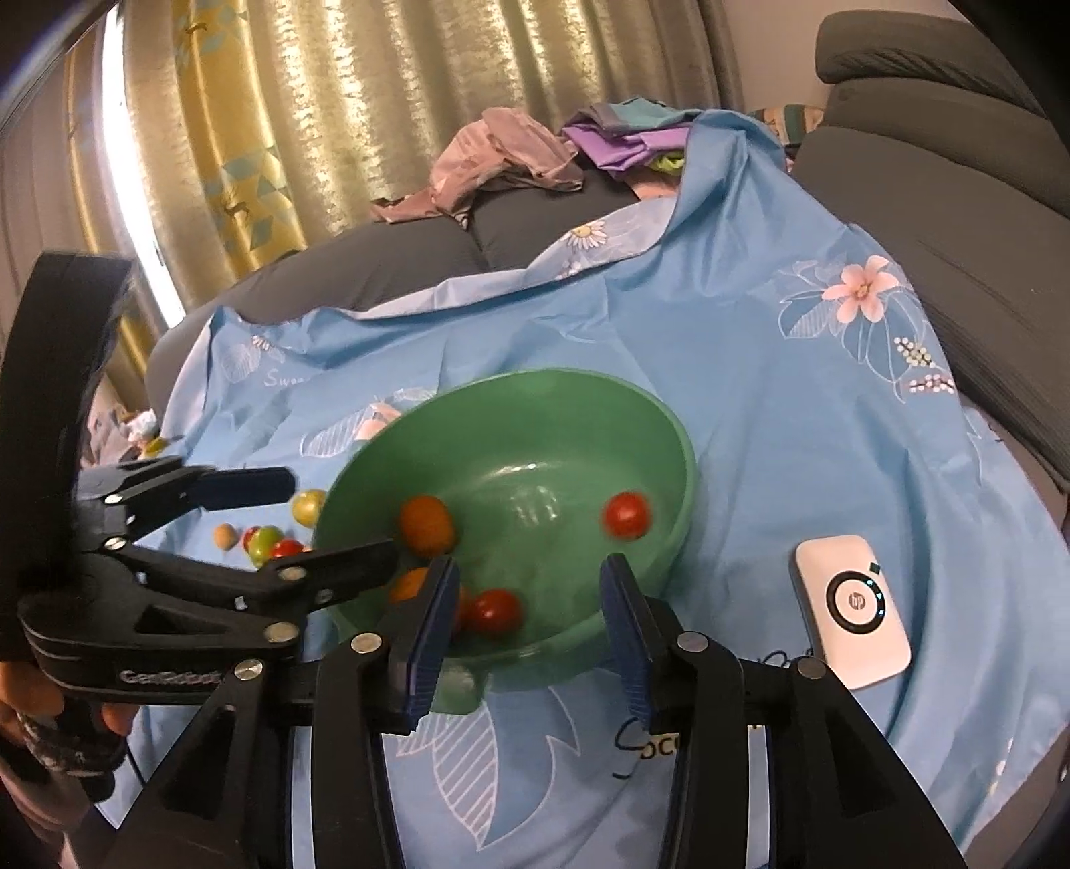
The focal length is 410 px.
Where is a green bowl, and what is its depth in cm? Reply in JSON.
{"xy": [525, 454], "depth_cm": 29.9}
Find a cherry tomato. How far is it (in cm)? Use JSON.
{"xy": [626, 517], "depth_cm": 23.0}
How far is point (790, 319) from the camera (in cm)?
42.0
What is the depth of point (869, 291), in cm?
33.4
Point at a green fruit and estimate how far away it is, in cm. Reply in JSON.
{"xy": [269, 535], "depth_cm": 28.8}
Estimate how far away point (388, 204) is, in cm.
62.3
